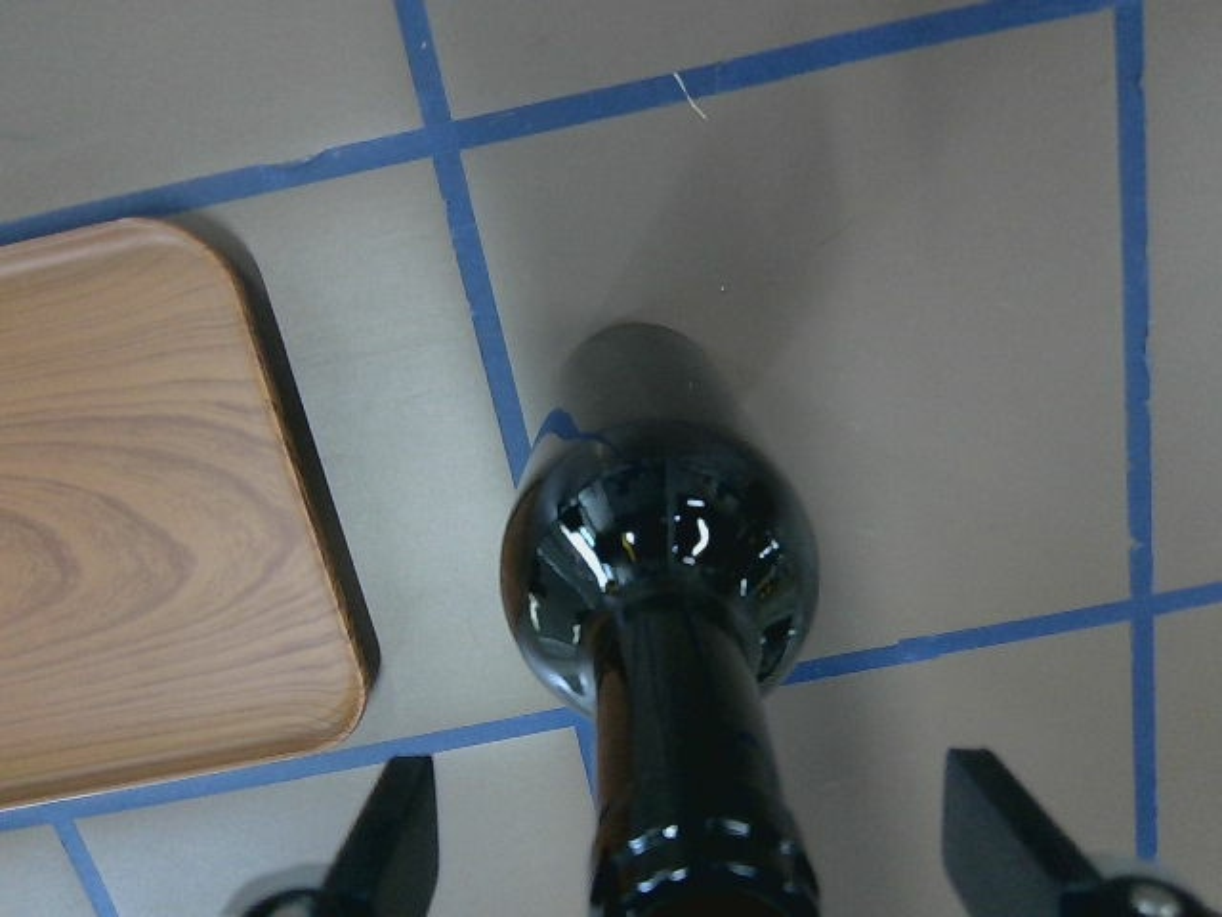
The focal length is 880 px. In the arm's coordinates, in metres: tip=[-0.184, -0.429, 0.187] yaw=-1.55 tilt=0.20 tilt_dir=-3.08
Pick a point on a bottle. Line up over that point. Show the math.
Bottle: at (659, 574)
Where the gripper would land: (643, 459)
Gap right in the image ≈ -0.003 m
Gap up in the image ≈ 0.030 m (measured in the arm's xy plane; from this camera angle, the point appears below the landing spot)
Image right, in the arm's axes = (cos(yaw), sin(yaw)) = (cos(-1.55), sin(-1.55)) = (0.021, -1.000)
Image up, in the arm's axes = (-sin(yaw), cos(yaw)) = (1.000, 0.021)
Move = gap right * image right + gap up * image up = -0.003 * (0.021, -1.000) + 0.030 * (1.000, 0.021) = (0.030, 0.004) m
Target = tip + move = (-0.184, -0.429) + (0.030, 0.004) = (-0.154, -0.425) m
Length of the move = sqrt(0.030^2 + 0.004^2) = 0.030 m
Lined up already (within 0.02 m)? 0.030 >= 0.02, so no
